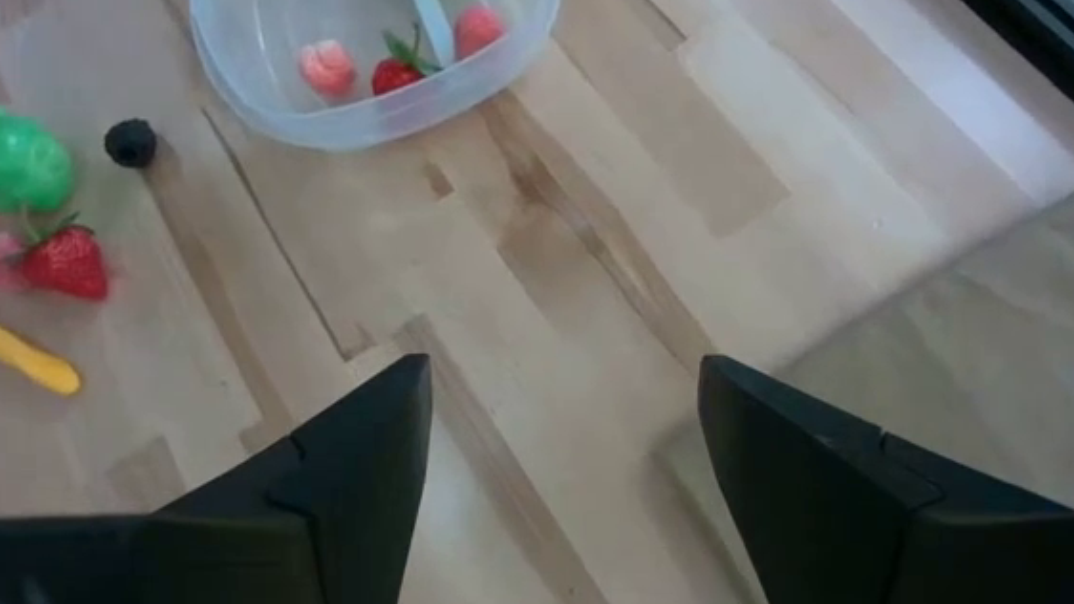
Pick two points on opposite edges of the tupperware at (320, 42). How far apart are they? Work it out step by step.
Real size ≈ 16.7 cm
Edges: (195, 42), (543, 42)
Apparent size = 543 − 195 = 348 px
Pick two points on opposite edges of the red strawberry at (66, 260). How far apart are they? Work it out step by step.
Real size ≈ 3.2 cm
Edges: (60, 291), (75, 223)
Apparent size = √((75 − 60)² + (291 − 223)²) = 70 px
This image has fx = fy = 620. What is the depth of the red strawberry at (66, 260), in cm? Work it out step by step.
Distance = focal length × real size / apparent size = 620 × 3.2 / 70 = 28.3 cm
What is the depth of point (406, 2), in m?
0.343
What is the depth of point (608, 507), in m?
0.263
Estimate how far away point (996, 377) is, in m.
0.262
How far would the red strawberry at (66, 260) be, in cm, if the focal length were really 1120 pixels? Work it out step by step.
Distance = focal length × real size / apparent size = 1120 × 3.2 / 70 = 51.2 cm
